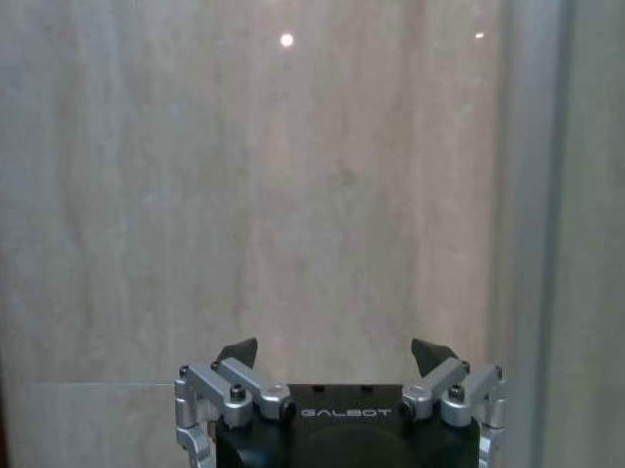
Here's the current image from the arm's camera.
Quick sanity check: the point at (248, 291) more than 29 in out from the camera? no
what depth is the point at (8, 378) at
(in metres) Its depth is about 0.331 m.
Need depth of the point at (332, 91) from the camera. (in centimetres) 29.4 cm from the camera.
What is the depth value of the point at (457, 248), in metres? Depth: 0.299 m.
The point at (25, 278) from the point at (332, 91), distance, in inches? Looks like 12.9 in.
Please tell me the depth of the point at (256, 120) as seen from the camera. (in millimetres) Its depth is about 299 mm.
